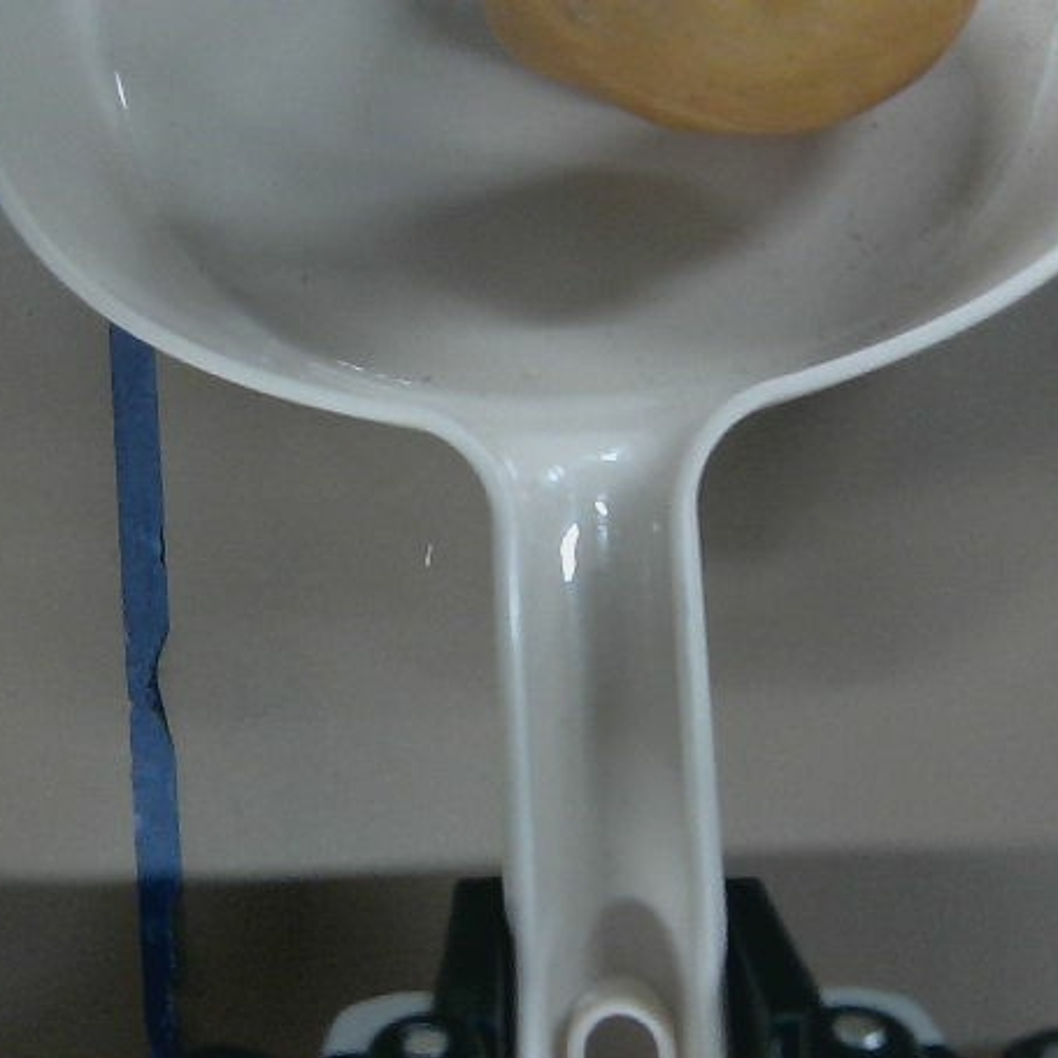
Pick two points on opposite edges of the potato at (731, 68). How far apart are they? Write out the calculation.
Real span ≈ 7.5 cm
Endpoints: (531, 68), (928, 68)
Span in pixels = 928 − 531 = 397 px
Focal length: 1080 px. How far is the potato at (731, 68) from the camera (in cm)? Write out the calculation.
Depth = focal length × real span / span in pixels = 1080 × 7.5 / 397 = 20.4 cm
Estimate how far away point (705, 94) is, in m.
0.197
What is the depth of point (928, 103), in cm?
21.6
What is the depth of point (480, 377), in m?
0.226
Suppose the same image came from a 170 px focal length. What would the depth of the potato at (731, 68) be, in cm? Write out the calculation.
Depth = focal length × real span / span in pixels = 170 × 7.5 / 397 = 3.2 cm
